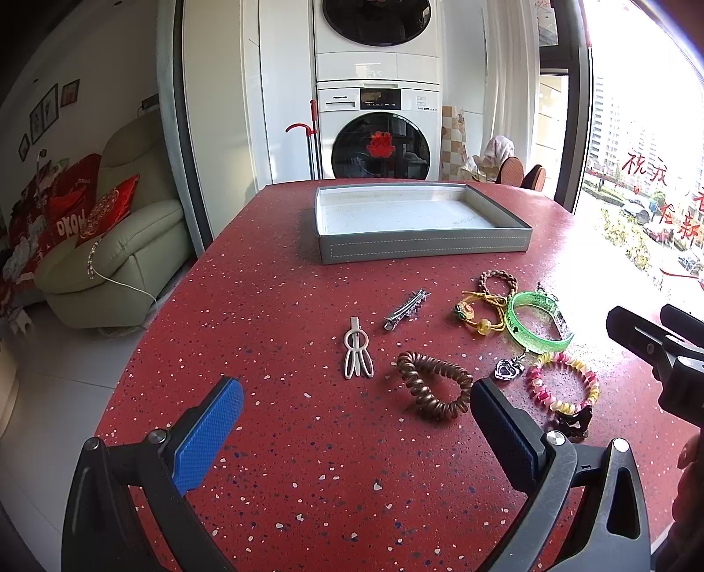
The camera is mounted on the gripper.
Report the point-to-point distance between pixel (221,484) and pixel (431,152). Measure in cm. 145.2 cm
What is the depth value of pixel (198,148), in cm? 84.4 cm
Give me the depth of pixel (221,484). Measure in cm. 12.4 cm
